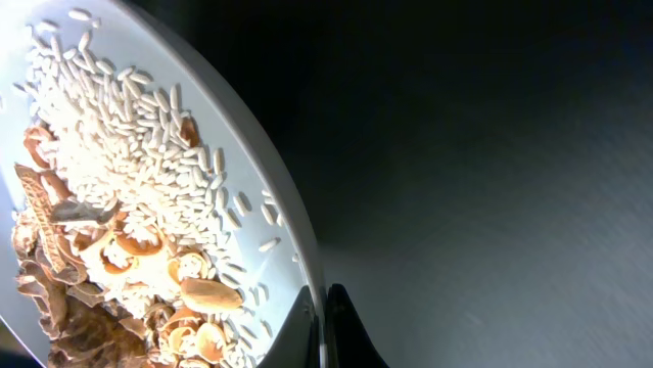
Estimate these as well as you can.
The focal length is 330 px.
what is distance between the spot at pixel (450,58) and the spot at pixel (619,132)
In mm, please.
64
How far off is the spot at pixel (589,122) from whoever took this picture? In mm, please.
118
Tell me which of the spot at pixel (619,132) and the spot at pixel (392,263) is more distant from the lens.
spot at pixel (392,263)
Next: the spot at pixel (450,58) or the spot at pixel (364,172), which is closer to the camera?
spot at pixel (450,58)
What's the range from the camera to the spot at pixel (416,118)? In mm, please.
140
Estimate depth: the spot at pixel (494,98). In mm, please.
126
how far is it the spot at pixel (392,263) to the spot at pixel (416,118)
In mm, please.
76
